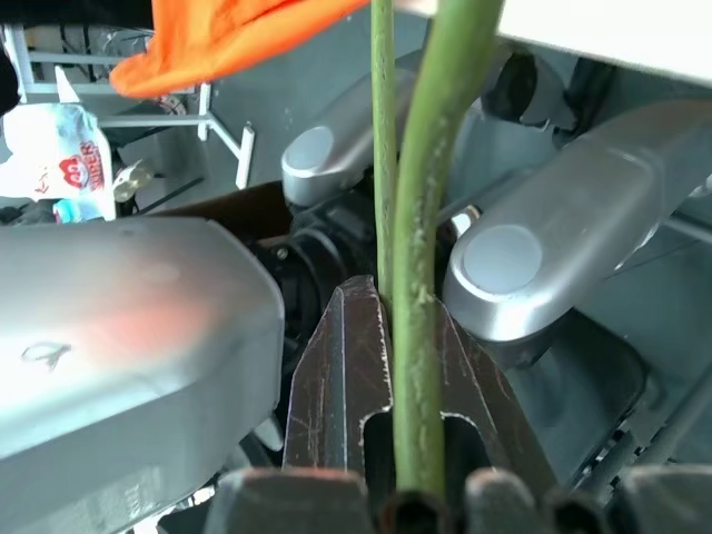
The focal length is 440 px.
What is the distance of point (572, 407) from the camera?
21.89 inches

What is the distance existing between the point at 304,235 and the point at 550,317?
0.623ft

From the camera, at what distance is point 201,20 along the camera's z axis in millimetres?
274

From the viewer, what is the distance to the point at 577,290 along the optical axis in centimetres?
29.2

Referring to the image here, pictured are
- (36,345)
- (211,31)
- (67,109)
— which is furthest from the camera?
(67,109)

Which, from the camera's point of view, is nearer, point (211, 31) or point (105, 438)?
point (105, 438)

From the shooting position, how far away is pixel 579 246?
0.292m

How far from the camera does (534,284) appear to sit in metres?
0.284

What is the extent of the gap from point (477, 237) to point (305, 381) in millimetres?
265

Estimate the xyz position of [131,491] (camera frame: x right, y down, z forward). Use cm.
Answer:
(-10.7, 11.0, 21.4)

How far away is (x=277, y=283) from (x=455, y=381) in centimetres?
25.3

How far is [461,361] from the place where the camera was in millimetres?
65

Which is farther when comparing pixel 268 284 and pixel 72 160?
pixel 72 160

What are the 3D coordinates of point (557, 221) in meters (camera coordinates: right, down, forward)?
(0.144, -0.031, 0.302)

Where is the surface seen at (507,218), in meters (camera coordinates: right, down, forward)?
(0.113, -0.034, 0.312)

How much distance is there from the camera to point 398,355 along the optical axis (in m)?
0.062

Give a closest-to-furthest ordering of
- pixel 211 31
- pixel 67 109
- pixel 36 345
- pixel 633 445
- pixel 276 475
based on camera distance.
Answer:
pixel 276 475 < pixel 36 345 < pixel 211 31 < pixel 633 445 < pixel 67 109

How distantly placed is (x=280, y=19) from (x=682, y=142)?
309 mm

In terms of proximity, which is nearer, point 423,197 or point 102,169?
point 423,197

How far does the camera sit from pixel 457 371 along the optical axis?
0.064 metres

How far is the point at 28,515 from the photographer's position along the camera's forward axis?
186mm

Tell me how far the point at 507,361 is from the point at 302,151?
27.3 centimetres

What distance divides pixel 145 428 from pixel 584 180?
1.057 ft
